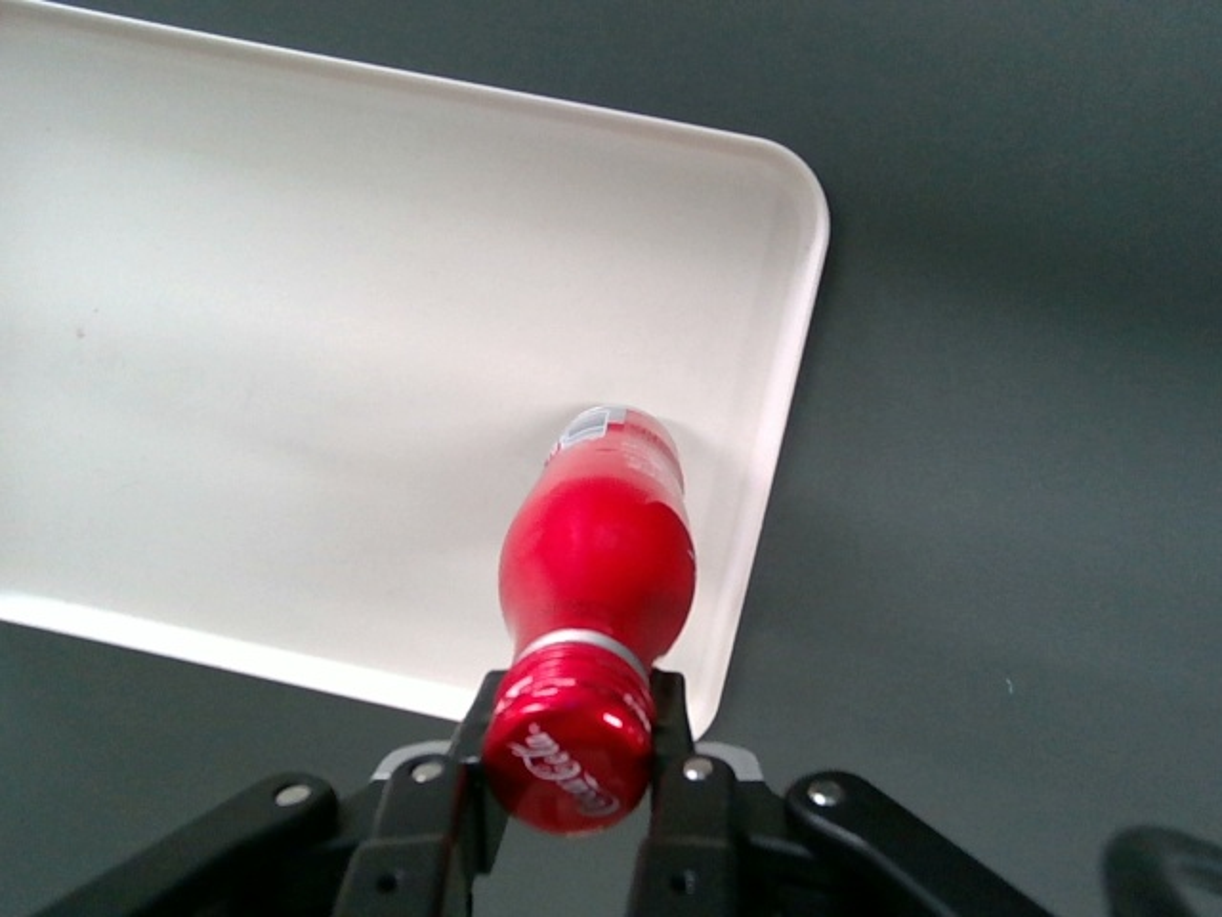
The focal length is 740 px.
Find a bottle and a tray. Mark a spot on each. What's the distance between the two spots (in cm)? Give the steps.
Bottle: at (596, 553), depth: about 16.7 cm
Tray: at (316, 295), depth: about 31.8 cm
Offset across the image: about 15.7 cm
Depth offset = 31.8 - 16.7 = 15.1 cm
Distance = sqrt(offset across the image^2 + depth offset^2) = sqrt(15.7^2 + 15.1^2) = 21.8 cm
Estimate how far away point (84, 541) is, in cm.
34.2
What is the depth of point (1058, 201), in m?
0.297
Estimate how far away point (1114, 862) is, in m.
0.344
